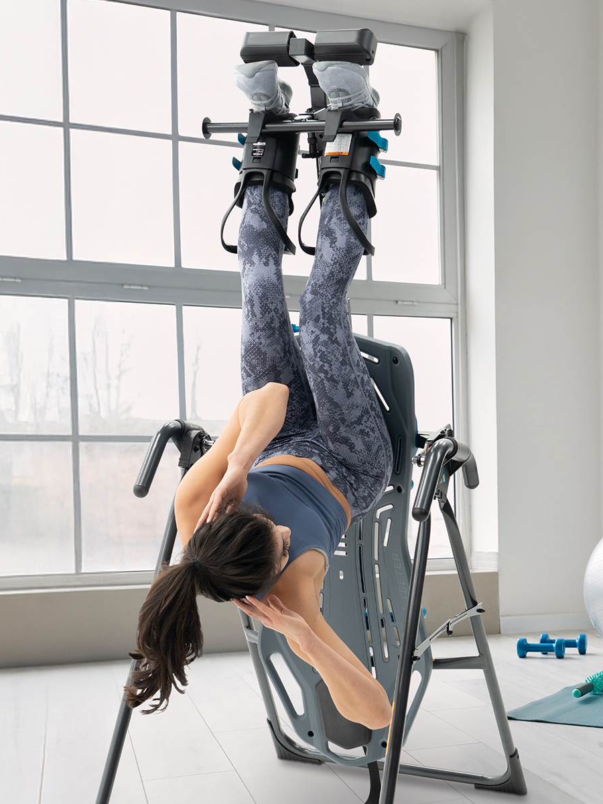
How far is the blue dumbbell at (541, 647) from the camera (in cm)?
344.9
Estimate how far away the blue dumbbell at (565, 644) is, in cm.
349.8
